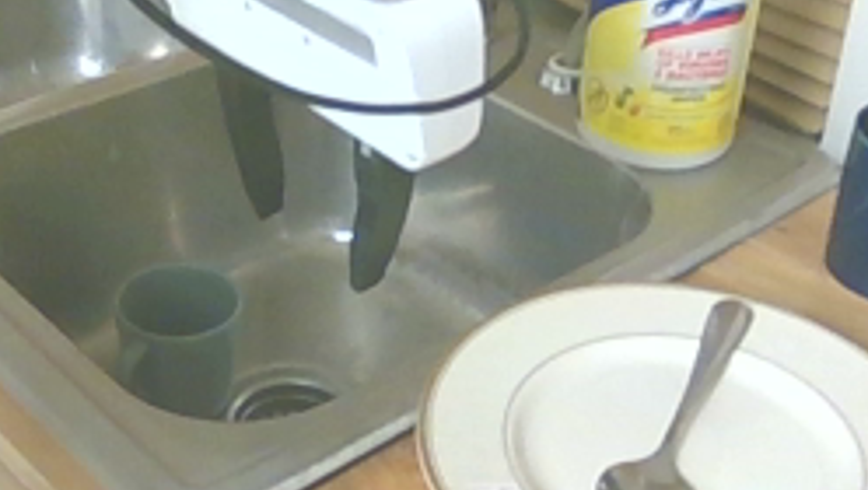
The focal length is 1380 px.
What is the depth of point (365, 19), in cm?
55.3
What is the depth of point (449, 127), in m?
0.578
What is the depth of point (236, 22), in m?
0.653
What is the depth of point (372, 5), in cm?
54.8
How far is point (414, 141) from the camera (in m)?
0.572
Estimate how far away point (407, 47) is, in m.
0.549
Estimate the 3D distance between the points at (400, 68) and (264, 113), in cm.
16.0
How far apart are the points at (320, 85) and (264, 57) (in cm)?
4.4
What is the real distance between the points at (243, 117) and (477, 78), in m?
0.162
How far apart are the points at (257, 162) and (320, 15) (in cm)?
13.1
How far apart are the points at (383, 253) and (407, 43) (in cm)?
14.3
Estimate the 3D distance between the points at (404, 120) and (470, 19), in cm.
4.9
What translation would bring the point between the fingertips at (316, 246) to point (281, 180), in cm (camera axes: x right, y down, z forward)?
-1.9, -3.6, 1.9
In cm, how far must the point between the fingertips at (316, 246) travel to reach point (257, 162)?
5.3
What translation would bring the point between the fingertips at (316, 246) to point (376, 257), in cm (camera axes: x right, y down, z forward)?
2.9, 0.7, -4.5
